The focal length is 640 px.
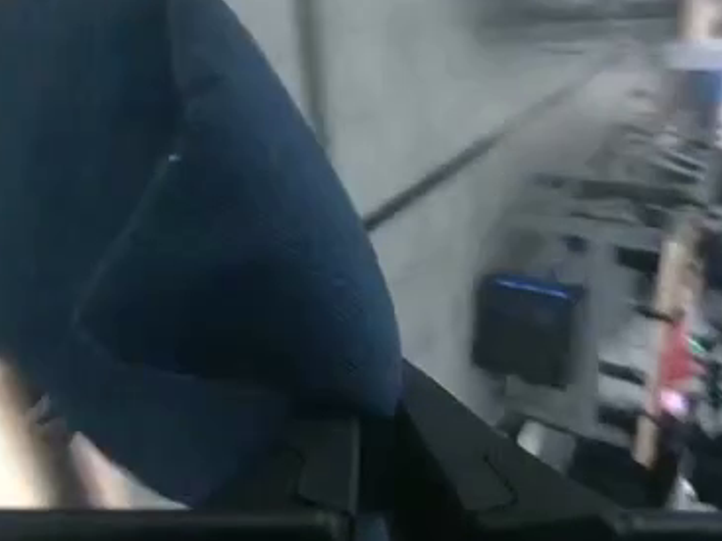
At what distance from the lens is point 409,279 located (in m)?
2.518

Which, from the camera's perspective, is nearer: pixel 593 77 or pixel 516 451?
pixel 516 451

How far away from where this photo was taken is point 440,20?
230.5 centimetres

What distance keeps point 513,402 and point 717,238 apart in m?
1.286

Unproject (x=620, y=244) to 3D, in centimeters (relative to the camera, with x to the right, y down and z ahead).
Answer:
(119.7, -12.3, 307.2)

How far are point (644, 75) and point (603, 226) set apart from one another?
1.367 metres

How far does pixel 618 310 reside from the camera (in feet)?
10.781

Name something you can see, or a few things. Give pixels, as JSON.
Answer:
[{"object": "napkin", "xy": [144, 208]}]

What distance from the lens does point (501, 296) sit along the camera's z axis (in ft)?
10.002

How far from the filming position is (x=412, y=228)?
245.1 centimetres

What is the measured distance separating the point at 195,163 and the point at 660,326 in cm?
320.7

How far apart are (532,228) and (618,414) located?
3.618 ft

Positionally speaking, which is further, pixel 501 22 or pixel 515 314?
pixel 515 314

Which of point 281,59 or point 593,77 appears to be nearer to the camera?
point 281,59

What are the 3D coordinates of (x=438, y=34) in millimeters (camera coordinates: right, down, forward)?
(272, -846, 2312)

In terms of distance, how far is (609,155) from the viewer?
4.075m

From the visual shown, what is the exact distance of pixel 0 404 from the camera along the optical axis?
1.127ft

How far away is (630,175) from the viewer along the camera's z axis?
12.361ft
